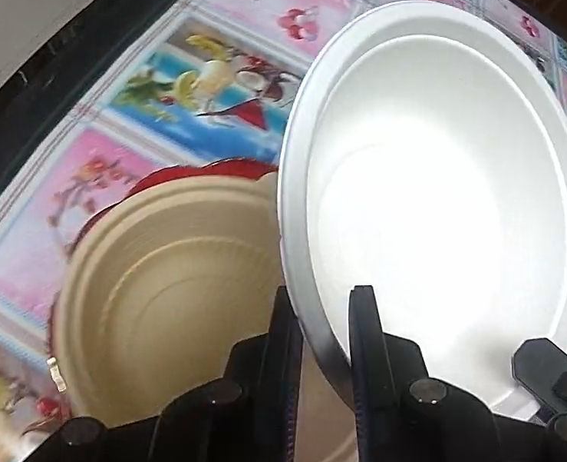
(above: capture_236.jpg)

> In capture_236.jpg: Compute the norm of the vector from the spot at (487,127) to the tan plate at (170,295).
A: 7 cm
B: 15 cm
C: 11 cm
B: 15 cm
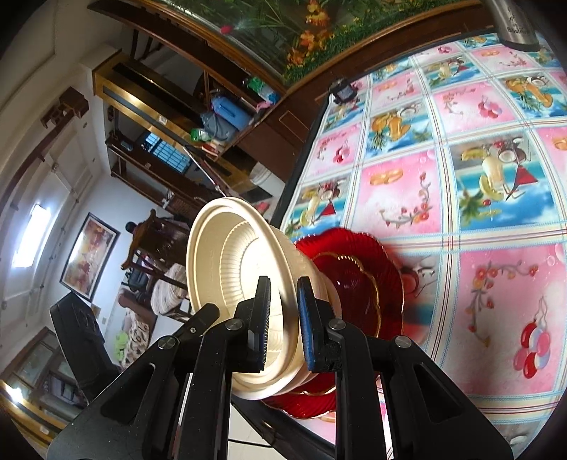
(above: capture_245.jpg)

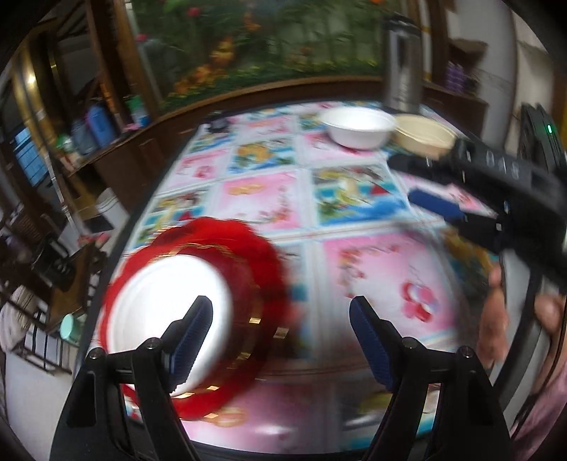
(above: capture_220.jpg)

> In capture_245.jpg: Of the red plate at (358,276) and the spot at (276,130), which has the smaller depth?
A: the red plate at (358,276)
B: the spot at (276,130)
A: the red plate at (358,276)
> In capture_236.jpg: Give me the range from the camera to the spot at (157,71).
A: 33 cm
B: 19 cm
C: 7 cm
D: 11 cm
A: 33 cm
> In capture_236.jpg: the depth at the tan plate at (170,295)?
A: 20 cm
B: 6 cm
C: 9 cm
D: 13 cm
A: 20 cm
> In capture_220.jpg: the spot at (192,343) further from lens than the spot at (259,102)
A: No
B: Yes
A: No
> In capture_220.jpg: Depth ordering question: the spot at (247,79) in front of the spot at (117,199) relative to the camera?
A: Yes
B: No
A: Yes
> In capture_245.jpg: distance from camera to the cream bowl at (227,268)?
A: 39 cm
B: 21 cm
B: 21 cm
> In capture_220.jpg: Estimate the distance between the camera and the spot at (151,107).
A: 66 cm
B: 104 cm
B: 104 cm
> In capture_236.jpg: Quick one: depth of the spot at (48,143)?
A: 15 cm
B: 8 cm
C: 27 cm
C: 27 cm
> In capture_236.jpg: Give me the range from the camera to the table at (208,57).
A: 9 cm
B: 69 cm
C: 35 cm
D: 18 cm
C: 35 cm
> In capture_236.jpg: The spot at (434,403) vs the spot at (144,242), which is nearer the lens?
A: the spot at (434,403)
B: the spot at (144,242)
A: the spot at (434,403)
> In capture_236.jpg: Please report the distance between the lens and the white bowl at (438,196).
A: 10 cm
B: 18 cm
B: 18 cm
